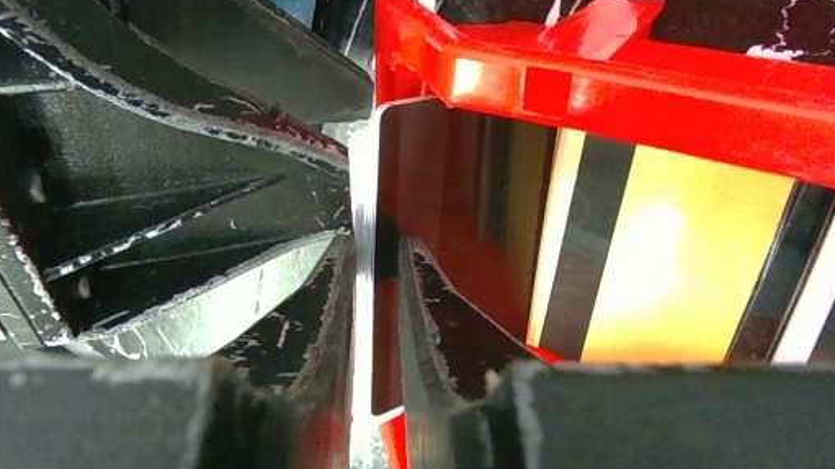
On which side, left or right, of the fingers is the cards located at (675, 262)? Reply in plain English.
The cards located at (675, 262) is positioned to the gripper's right.
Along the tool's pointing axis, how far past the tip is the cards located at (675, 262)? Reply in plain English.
The approach depth from the fingertips to the cards located at (675, 262) is about 7 mm.
